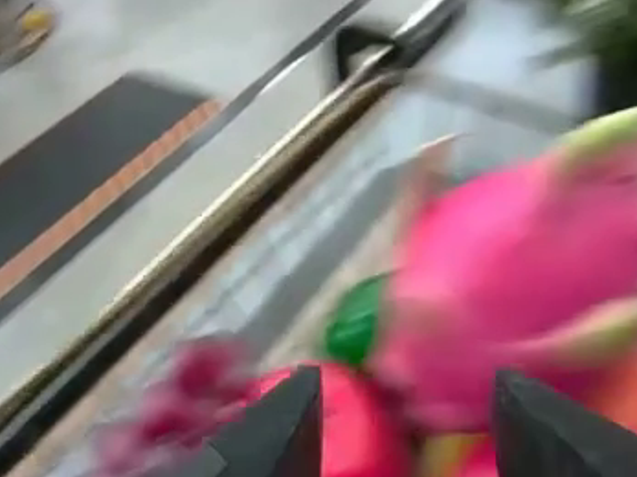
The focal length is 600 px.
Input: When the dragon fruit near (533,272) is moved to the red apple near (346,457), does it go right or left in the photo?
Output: left
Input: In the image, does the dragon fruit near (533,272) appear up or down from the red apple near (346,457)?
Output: up
